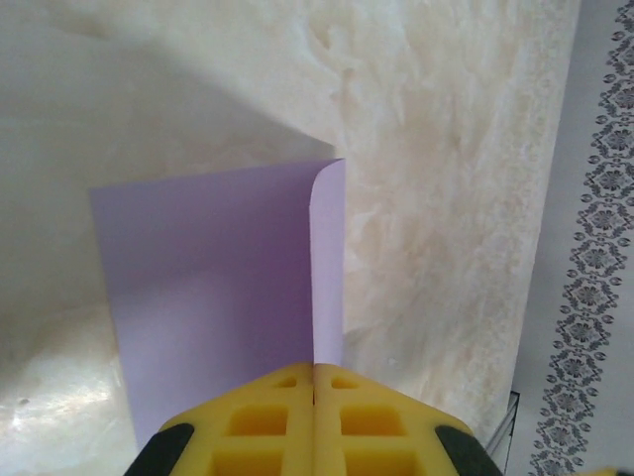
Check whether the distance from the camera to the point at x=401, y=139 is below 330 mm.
yep
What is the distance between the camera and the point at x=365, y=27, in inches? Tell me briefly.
From the lens, the point at x=365, y=27 is about 7 in away.
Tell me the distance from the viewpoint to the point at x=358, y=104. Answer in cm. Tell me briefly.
The point at x=358, y=104 lies at roughly 17 cm from the camera.
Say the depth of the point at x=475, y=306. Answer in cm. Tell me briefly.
In this image, the depth of the point at x=475, y=306 is roughly 37 cm.
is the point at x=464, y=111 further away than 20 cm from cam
yep
